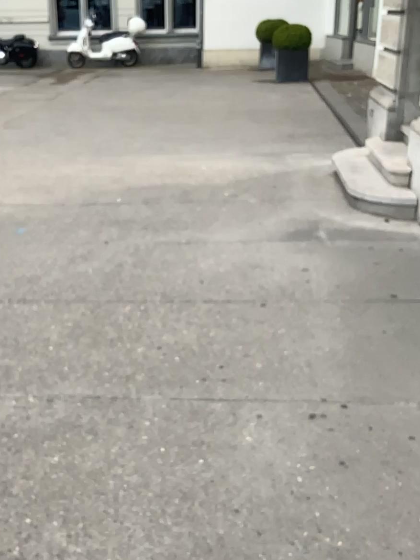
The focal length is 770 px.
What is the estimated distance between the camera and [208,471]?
270 centimetres

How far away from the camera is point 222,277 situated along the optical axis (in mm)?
4652

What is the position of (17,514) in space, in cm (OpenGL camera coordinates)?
(-63, -77, -246)

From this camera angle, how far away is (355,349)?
145 inches

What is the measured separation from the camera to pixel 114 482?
8.65 feet

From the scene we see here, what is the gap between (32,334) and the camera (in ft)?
12.8

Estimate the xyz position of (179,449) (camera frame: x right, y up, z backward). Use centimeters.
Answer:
(-11, -63, -284)

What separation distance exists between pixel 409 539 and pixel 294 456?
55 cm

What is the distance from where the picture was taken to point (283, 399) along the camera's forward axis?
3.21 m

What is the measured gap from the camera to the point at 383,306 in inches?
165

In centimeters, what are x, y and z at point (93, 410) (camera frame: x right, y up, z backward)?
(-48, -54, -313)

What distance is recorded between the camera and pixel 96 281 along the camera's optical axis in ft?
15.2

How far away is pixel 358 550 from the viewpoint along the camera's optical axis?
2.30 meters
